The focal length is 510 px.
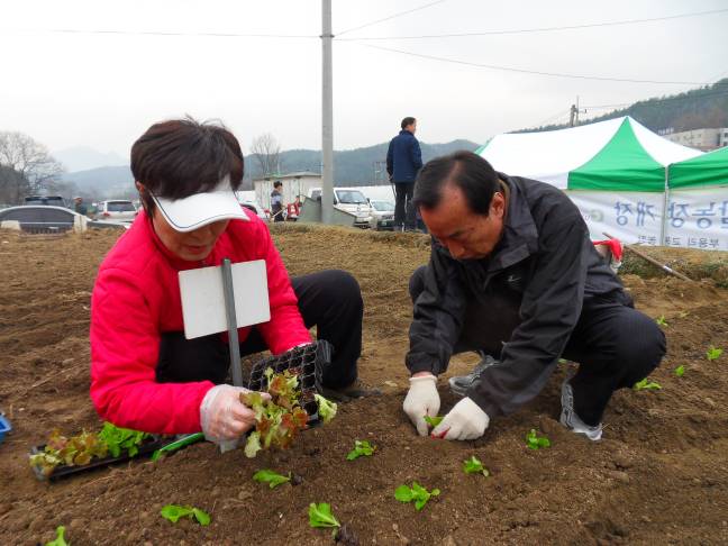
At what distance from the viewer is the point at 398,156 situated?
8.65 m

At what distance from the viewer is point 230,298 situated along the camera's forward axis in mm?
1706

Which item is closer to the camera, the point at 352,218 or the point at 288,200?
the point at 352,218

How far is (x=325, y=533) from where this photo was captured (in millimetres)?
1413

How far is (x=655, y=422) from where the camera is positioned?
224 centimetres

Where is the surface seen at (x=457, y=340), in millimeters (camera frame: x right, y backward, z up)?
(454, -2467, -329)

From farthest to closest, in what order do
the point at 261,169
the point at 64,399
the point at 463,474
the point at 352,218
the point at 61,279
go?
1. the point at 261,169
2. the point at 352,218
3. the point at 61,279
4. the point at 64,399
5. the point at 463,474

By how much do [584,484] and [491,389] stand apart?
414mm

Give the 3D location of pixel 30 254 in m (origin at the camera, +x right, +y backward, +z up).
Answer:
(-4.99, -7.64, 0.28)

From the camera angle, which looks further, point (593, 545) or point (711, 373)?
point (711, 373)

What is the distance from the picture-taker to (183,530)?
1.42m

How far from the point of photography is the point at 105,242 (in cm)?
916

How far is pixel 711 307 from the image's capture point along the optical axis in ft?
13.2

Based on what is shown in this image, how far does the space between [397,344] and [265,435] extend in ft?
6.81

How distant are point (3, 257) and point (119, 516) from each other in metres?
7.19

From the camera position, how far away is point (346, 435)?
6.23ft

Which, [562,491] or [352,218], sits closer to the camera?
[562,491]

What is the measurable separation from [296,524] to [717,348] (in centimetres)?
297

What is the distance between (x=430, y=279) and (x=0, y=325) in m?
3.38

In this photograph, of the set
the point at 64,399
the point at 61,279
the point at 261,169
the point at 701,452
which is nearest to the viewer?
the point at 701,452

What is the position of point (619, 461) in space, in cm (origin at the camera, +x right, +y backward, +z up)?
(88, -175, -65)

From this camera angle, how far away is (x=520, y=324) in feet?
6.82

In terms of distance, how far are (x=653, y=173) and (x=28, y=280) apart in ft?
30.3
